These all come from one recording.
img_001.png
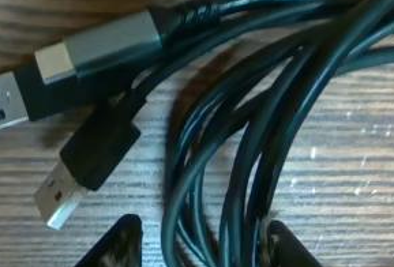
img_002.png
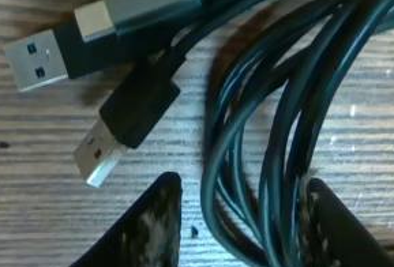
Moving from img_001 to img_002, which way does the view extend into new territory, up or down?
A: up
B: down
B: down
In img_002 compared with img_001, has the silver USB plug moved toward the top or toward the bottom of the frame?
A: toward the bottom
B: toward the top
B: toward the top
